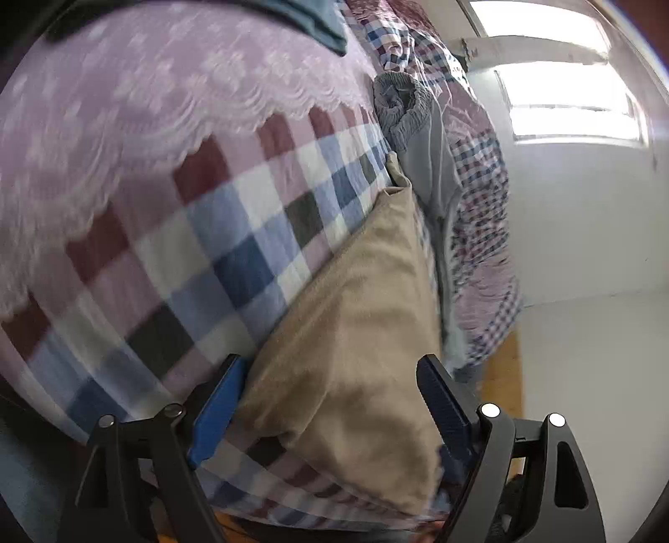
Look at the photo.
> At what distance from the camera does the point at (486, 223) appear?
The depth is 89.6 cm.
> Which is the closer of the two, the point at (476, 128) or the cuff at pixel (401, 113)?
Closer: the cuff at pixel (401, 113)
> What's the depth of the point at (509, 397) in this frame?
Its depth is about 105.9 cm.
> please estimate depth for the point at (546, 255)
Its depth is about 120.5 cm.
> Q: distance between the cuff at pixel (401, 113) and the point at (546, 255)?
154.7 cm or so.
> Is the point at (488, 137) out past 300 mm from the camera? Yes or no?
Yes.
